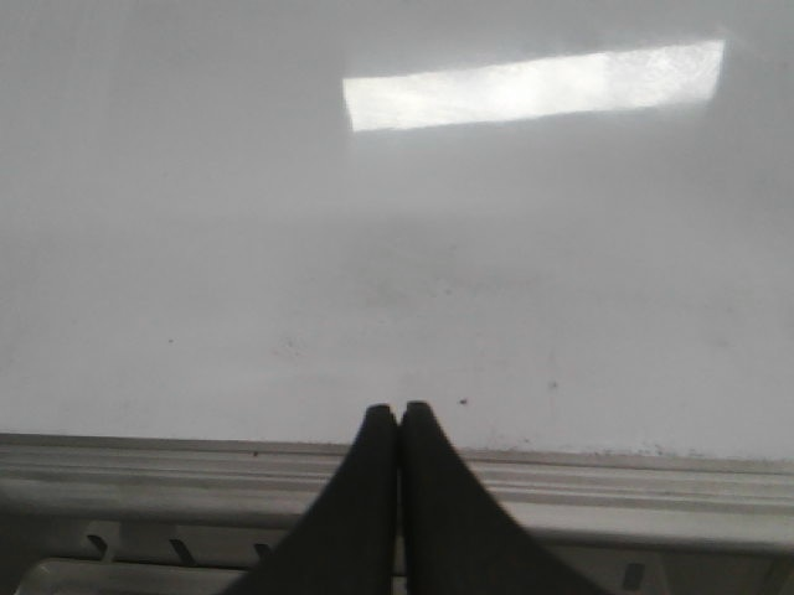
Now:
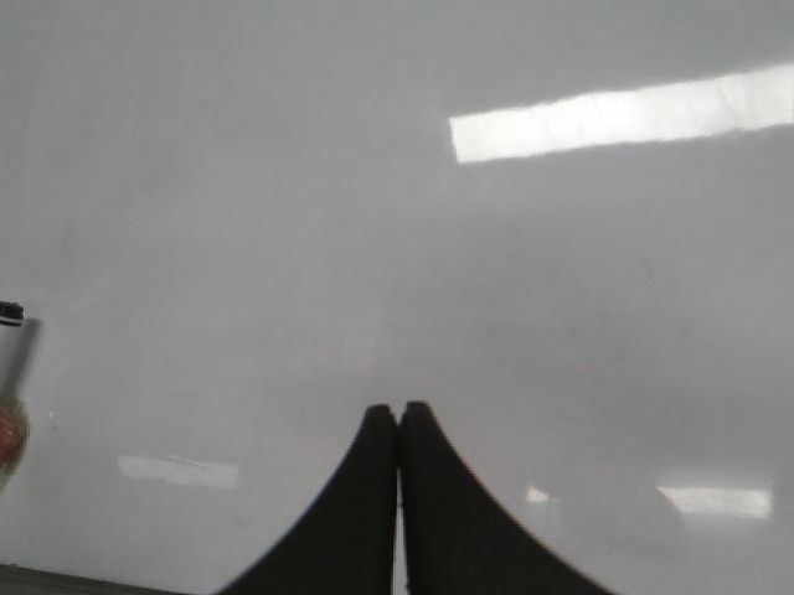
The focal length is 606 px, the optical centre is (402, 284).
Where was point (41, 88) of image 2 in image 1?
out of view
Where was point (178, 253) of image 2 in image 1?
out of view
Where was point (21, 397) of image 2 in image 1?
out of view
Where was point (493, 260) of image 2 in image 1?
out of view
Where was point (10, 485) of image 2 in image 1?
out of view
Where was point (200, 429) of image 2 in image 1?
out of view
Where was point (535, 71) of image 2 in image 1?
out of view
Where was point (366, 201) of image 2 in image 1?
out of view
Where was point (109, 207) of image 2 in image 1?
out of view
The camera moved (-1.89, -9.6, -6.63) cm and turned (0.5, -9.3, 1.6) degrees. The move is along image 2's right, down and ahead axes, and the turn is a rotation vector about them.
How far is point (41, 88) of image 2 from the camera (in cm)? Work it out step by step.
In image 1: out of view, so can't triangulate
Estimated depth ≈ 36.1 cm
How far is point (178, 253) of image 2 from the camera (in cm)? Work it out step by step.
In image 1: out of view, so can't triangulate
Estimated depth ≈ 30.8 cm
